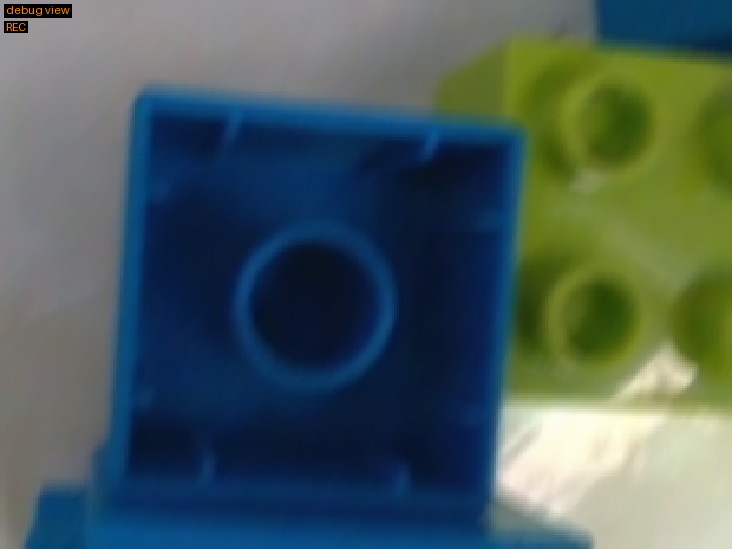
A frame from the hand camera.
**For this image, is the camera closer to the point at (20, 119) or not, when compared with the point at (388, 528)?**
No

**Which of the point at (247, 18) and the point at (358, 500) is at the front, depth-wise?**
The point at (358, 500)

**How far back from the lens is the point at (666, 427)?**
Around 11.2 centimeters

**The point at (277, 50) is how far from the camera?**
Around 10.0 centimeters

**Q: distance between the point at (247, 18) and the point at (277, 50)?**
Around 0.4 centimeters

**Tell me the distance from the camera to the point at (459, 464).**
Around 8.0 centimeters

